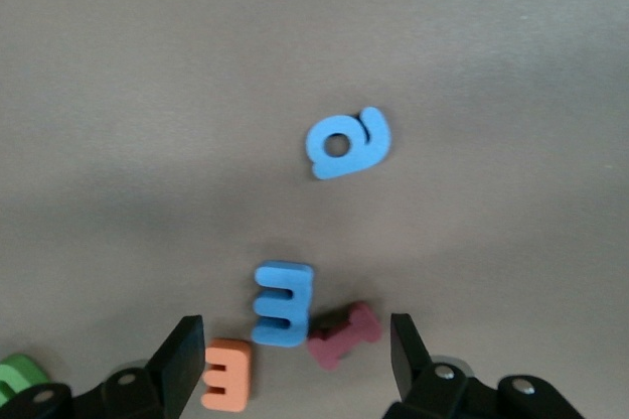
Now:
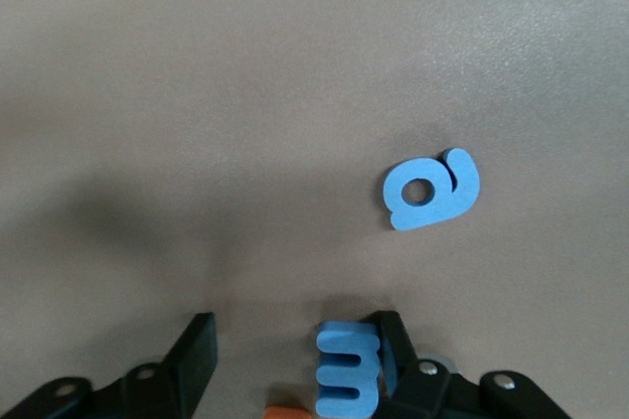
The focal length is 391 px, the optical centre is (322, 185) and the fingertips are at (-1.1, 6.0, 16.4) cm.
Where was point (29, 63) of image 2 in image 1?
out of view
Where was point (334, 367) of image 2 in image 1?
[270, 299]
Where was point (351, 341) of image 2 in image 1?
[286, 278]
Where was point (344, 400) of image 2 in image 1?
[277, 329]
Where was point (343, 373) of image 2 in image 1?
[278, 305]
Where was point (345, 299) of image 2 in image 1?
[280, 241]
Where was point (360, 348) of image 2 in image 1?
[293, 284]
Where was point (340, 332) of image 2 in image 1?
[276, 270]
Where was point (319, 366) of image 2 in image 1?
[257, 298]
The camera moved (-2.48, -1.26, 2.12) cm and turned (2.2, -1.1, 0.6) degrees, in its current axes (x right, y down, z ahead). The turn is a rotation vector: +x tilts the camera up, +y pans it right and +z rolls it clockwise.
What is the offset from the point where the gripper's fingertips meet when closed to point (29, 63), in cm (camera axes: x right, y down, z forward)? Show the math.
Same point in image 1: out of view, so can't triangulate
Depth by eye ≈ 14.9 cm
Right of the camera = (x − centre x) × depth ÷ focal length = (29 − 322) × 14.9 ÷ 391 = -11.2 cm
Down from the camera = (y − centre y) × depth ÷ focal length = (63 − 185) × 14.9 ÷ 391 = -4.6 cm
From the fingertips = (right, down, depth) − fingertips = (-11.2, -4.6, 14.9) − (-1.1, 6.0, 16.4) = (-10.1, -10.6, -1.5) cm
Between the fingers? no
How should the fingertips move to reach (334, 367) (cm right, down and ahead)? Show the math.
Same point in image 1: (270, 299)
Lens distortion: small
Corrected for the turn = (270, 299) rotated by (-2.2, 1.1, -0.6) degrees = (278, 316)
Shift in x = 278 − 334 = -56 px
Pixels from centre = 278 − 322 = -44 px
Depth = (focal length × move right − pixels from centre × move ahead) ÷ shift = (391 × (-2.48) − (-44) × 2.12) ÷ (-56) = (-969.68 − (-93.28)) ÷ (-56) = -876.4 ÷ (-56) = 15.7 cm
Right of the camera = (x − centre x) × depth ÷ focal length = (334 − 322) × 15.7 ÷ 391 = 0.5 cm
Down from the camera = (y − centre y) × depth ÷ focal length = (367 − 185) × 15.7 ÷ 391 = 7.3 cm
From the fingertips = (right, down, depth) − fingertips = (0.5, 7.3, 15.7) − (-1.1, 6.0, 16.4) = (1.6, 1.3, -0.7) cm
Between the fingers? maybe
